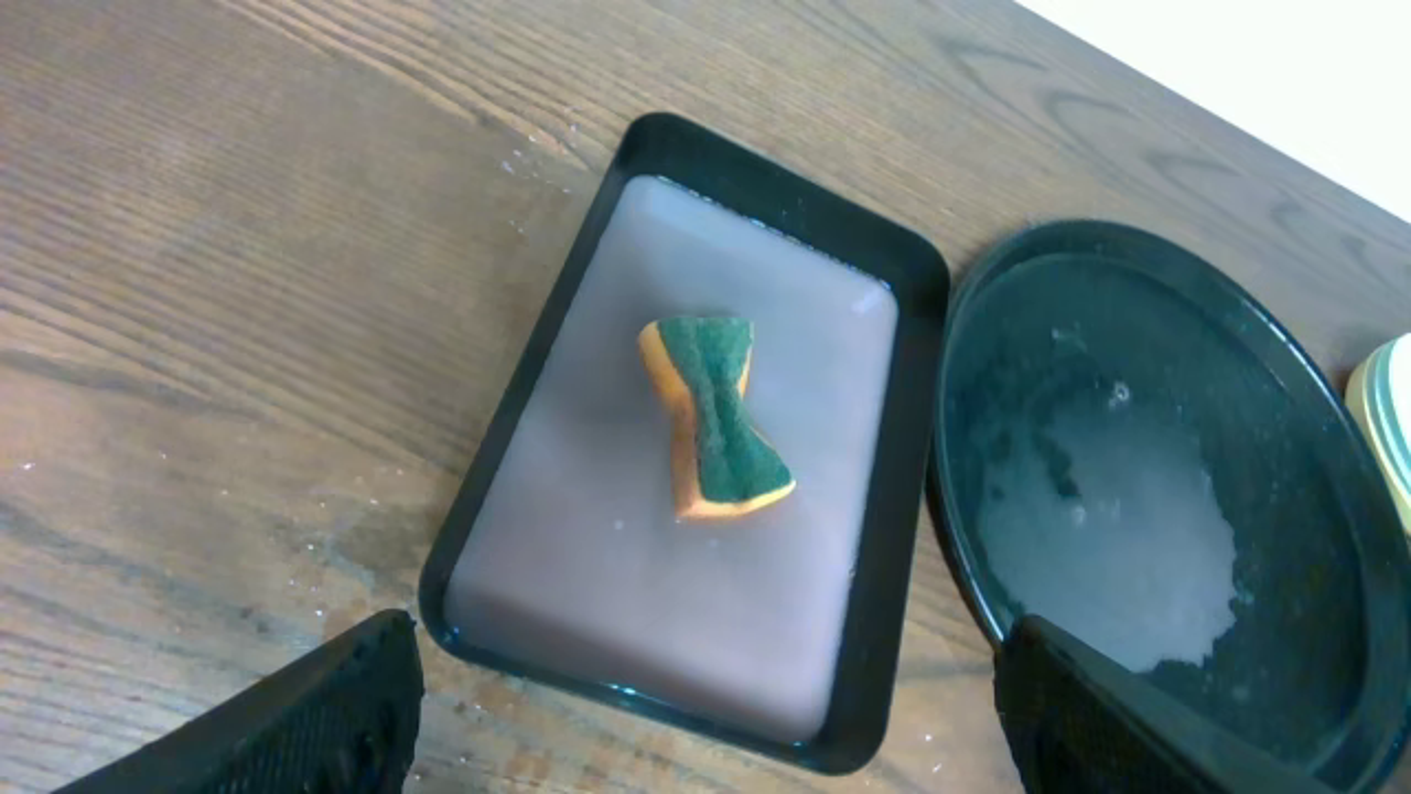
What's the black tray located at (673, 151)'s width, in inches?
about 7.4 inches

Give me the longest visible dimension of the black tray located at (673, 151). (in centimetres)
about 26.5 centimetres

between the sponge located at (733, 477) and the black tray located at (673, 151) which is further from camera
the black tray

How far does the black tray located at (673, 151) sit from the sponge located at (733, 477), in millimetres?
about 175 millimetres

